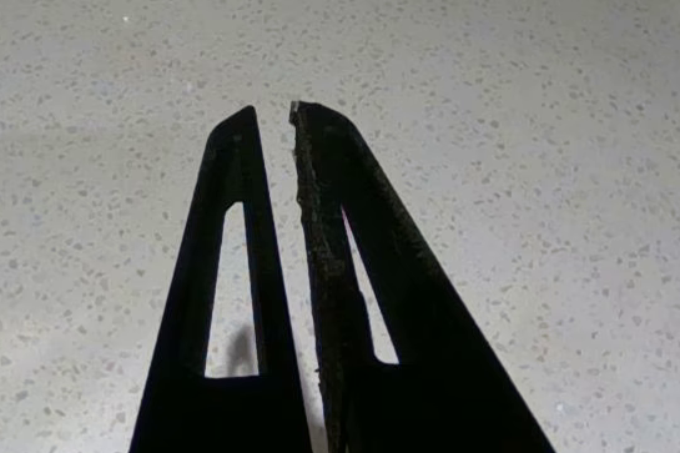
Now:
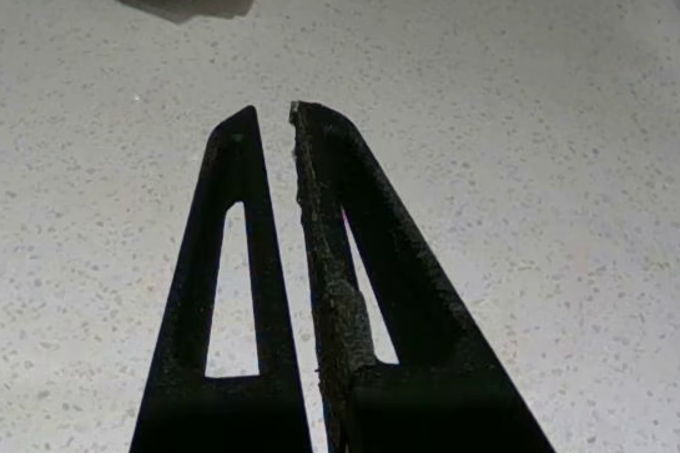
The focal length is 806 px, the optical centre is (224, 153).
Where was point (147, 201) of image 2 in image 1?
[136, 167]
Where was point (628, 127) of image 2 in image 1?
[678, 80]
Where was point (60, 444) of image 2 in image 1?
out of view
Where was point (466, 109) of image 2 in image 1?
[495, 56]
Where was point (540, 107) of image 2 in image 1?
[580, 55]
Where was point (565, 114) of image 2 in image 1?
[608, 63]
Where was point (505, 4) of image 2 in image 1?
out of view
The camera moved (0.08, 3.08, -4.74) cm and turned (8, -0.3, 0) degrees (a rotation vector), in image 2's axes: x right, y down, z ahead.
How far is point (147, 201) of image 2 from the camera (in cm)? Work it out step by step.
In image 1: (136, 167)
Lens distortion: small
Corrected for the turn = (136, 167) rotated by (-8, 0.3, 0) degrees = (139, 281)
Shift in y = 281 − 201 = 80 px
Pixels from centre = 281 − 153 = 128 px
Depth = (focal length × move down − pixels from centre × move ahead) / shift = (806 × 3.08 − 128 × (-4.74)) / 80 = (2482.48 − (-606.72)) / 80 = 3089.2 / 80 = 38.6 cm
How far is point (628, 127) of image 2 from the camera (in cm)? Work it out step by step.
In image 1: (678, 80)
Lens distortion: small
Corrected for the turn = (678, 80) rotated by (-8, 0.3, 0) degrees = (682, 193)
Shift in y = 193 − 127 = 66 px
Pixels from centre = 193 − 153 = 40 px
Depth = (focal length × move down − pixels from centre × move ahead) / shift = (806 × 3.08 − 40 × (-4.74)) / 66 = (2482.48 − (-189.6)) / 66 = 2672.08 / 66 = 40.5 cm
